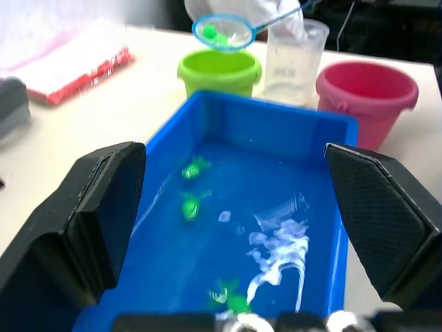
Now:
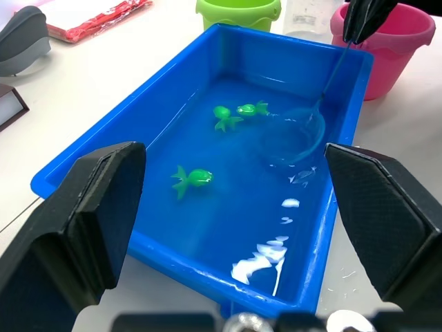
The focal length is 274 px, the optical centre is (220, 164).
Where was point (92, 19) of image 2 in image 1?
[74, 80]
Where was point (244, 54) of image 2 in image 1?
[228, 119]
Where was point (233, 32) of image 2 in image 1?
[215, 99]
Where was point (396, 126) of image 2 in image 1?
hidden
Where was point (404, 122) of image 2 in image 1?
hidden
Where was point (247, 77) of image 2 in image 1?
[232, 140]
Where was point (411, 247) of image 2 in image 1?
on the gripper
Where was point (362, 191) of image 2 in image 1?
on the gripper
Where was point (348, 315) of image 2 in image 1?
on the gripper
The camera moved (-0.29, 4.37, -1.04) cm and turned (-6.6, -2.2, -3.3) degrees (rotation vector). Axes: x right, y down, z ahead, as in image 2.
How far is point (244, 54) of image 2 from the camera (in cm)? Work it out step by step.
Match in image 1: (228, 119)
Lens distortion: small
With the camera's turn undone = (228, 119) rotated by (6.6, 2.2, 3.3) degrees = (242, 87)
Disparity in y = 87 - 54 = 33 px
Pixels from centre = 87 - 164 = -77 px
Depth = (focal length · move down - pixels from centre · move ahead) / disparity = (274 · 4.37 - (-77) · (-1.04)) / 33 = (1197.38 - 80.08) / 33 = 1117.3 / 33 = 33.9 cm
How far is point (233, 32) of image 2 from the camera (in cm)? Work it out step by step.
Match in image 1: (215, 99)
Lens distortion: small
With the camera's turn undone = (215, 99) rotated by (6.6, 2.2, 3.3) degrees = (230, 65)
Disparity in y = 65 - 32 = 33 px
Pixels from centre = 65 - 164 = -99 px
Depth = (focal length · move down - pixels from centre · move ahead) / disparity = (274 · 4.37 - (-99) · (-1.04)) / 33 = (1197.38 - 102.96) / 33 = 1094.42 / 33 = 33.2 cm
